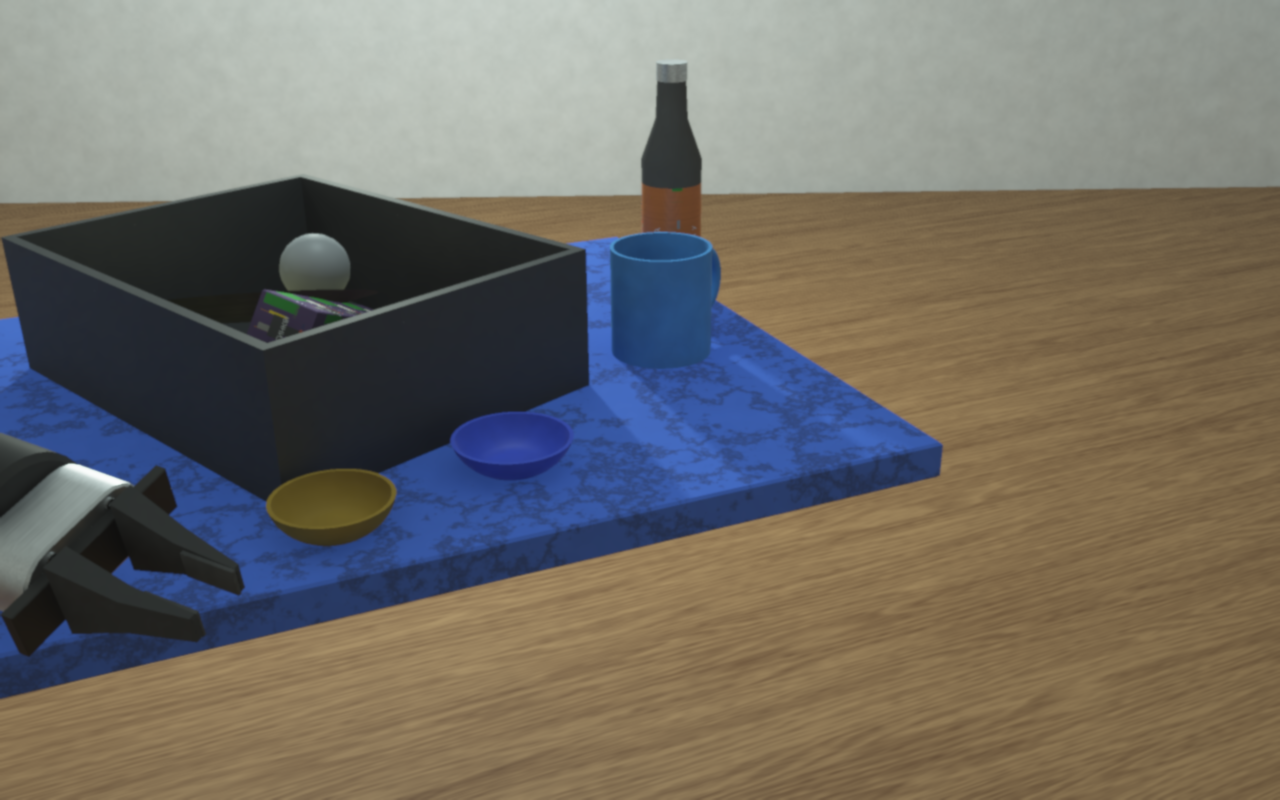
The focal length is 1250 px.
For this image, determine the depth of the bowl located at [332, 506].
0.86 m
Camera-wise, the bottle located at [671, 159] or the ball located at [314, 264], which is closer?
The ball
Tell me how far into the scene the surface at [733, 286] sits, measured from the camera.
3.25 m
